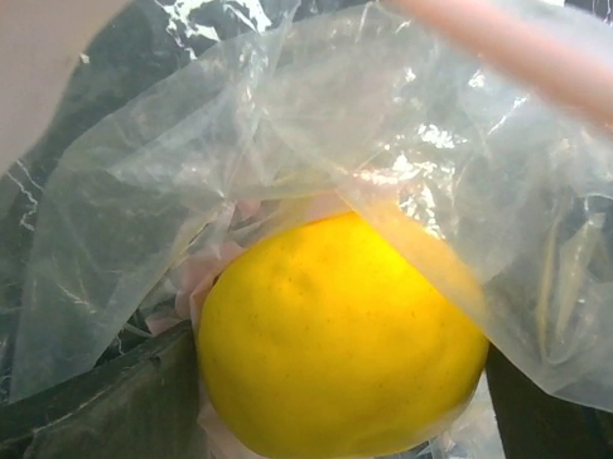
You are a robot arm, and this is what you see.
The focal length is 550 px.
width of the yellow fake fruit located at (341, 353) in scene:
0.058 metres
